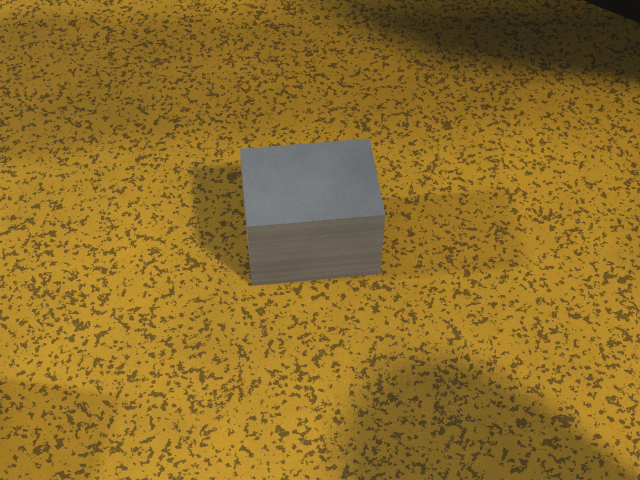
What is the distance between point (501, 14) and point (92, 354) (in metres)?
0.23

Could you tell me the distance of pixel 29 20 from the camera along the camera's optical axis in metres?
0.45

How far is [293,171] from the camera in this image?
1.147ft

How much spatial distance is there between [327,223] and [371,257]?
2.5cm

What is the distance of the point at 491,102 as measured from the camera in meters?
0.42

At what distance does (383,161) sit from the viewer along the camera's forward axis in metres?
0.40

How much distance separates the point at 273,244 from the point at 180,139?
0.270ft

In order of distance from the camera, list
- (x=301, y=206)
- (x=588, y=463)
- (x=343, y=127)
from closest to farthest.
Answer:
(x=588, y=463) → (x=301, y=206) → (x=343, y=127)

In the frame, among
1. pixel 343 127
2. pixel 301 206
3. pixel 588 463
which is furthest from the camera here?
pixel 343 127

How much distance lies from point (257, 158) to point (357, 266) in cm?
5.0

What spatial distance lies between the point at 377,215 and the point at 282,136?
0.08 metres

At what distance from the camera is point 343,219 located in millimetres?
337

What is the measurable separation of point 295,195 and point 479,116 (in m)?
0.10

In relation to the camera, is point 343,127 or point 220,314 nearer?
point 220,314

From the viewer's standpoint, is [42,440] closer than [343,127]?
Yes

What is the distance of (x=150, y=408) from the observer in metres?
0.33

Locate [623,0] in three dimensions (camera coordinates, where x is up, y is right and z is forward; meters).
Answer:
(0.101, 0.128, 0.438)

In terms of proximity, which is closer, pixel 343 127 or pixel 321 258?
pixel 321 258

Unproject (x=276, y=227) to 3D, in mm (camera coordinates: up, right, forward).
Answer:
(4, -14, 336)

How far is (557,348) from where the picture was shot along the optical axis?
13.54 inches

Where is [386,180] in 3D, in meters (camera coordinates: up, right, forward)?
(0.022, 0.025, 0.390)

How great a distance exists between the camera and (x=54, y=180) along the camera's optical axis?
0.39m

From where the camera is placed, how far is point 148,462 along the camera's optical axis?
31.7cm
